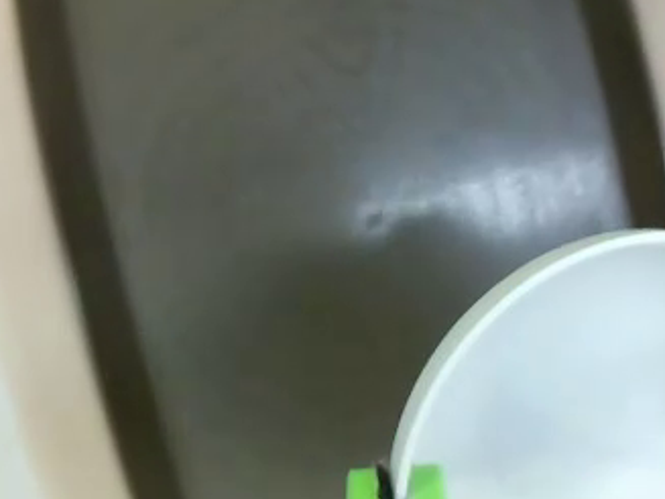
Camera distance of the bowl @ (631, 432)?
Approximately 154 mm
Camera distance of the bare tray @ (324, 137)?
Approximately 345 mm
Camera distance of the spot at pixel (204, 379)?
Approximately 355 mm
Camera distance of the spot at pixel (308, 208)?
Approximately 347 mm
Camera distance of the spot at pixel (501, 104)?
Approximately 342 mm
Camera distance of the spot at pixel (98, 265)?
Approximately 342 mm
